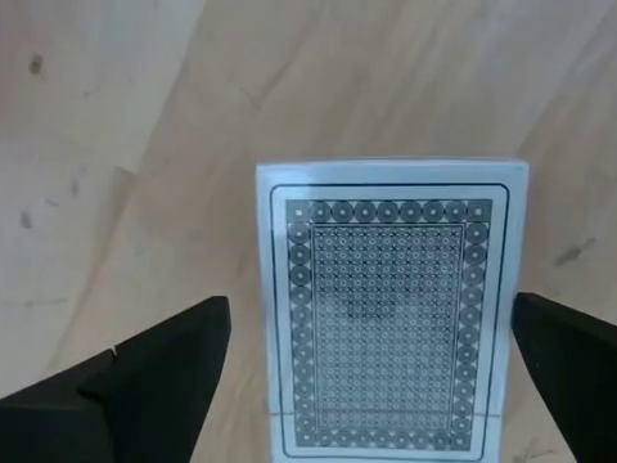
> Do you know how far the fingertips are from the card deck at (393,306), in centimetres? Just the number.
0.7
